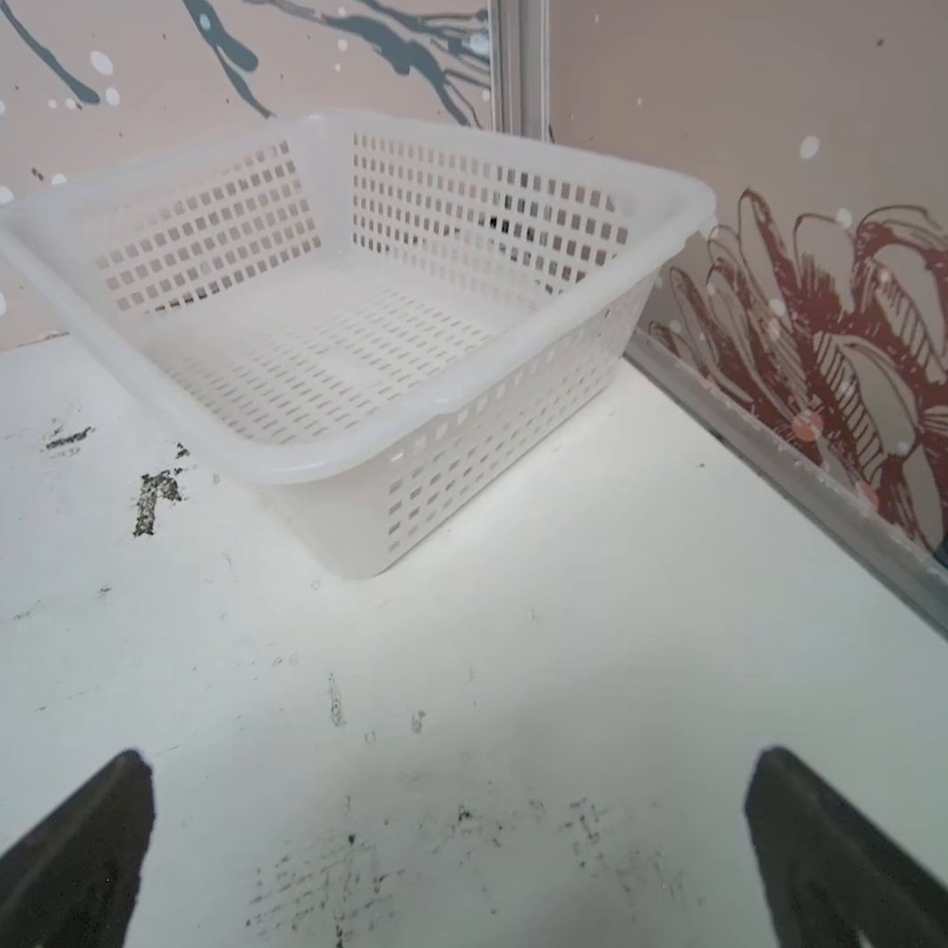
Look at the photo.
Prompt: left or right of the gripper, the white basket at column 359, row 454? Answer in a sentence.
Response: For alignment with the white basket at column 359, row 454, the direction of travel is left.

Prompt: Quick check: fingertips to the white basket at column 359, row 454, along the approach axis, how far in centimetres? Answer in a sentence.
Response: The along-axis distance from the fingertips to the white basket at column 359, row 454 works out to 9.0 centimetres.

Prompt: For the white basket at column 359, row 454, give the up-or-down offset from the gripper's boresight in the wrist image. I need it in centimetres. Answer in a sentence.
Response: Seen from the wrist camera, the white basket at column 359, row 454 sits off the gripper axis vertically, at 0.5 centimetres up.

